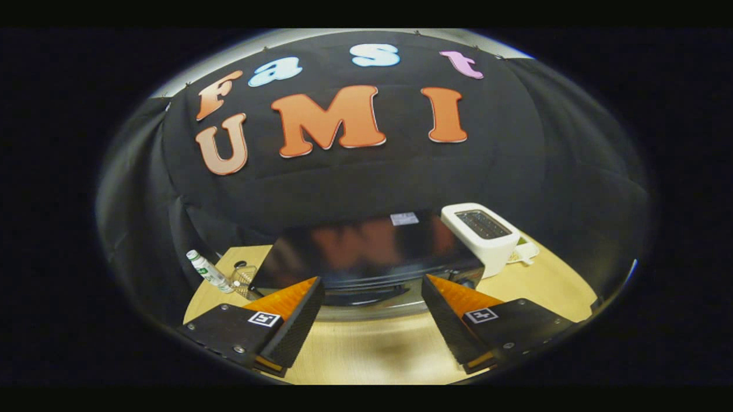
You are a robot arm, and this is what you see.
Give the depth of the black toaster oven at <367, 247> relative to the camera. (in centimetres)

33.6

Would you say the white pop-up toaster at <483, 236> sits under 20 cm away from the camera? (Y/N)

N

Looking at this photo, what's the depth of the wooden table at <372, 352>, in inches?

10.5

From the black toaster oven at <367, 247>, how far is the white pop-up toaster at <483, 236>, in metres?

0.255

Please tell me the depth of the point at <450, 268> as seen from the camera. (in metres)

0.243

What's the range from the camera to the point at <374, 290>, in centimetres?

25.3

